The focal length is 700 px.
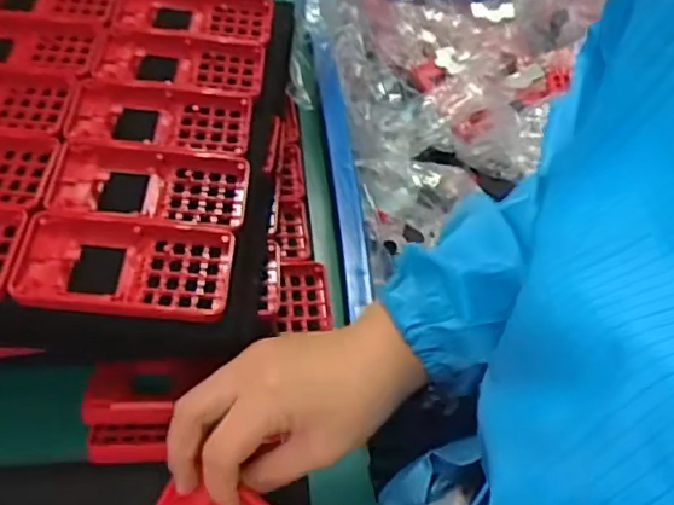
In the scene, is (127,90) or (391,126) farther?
(391,126)

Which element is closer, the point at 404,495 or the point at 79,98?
the point at 404,495

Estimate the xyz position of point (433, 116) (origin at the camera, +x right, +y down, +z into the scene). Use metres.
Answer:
(0.103, -0.146, 0.751)

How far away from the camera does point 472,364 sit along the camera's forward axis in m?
0.364

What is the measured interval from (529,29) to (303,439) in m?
0.702

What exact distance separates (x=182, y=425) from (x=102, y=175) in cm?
18.4

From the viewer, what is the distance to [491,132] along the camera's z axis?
2.485ft

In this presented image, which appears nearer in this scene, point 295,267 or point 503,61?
point 295,267

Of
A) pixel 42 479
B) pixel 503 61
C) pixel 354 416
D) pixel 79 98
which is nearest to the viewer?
pixel 354 416

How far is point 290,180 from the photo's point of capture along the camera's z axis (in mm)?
583

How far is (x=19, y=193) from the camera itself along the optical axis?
0.446 m

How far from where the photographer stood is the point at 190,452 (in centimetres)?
35.9

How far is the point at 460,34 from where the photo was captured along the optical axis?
0.859 m

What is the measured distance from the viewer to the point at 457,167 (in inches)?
28.76

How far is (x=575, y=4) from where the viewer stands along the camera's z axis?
0.877 metres

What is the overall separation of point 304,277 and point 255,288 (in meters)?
0.066

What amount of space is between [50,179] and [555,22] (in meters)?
0.670

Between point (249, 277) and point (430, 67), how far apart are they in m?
0.463

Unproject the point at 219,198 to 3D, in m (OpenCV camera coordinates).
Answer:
(-0.079, -0.036, 0.468)

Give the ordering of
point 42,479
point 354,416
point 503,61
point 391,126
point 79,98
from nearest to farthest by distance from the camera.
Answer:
point 354,416 < point 42,479 < point 79,98 < point 391,126 < point 503,61

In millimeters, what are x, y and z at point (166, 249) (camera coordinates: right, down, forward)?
(-106, -2, 434)

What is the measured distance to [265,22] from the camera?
1.875 feet

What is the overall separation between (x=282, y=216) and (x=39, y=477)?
25.4 cm
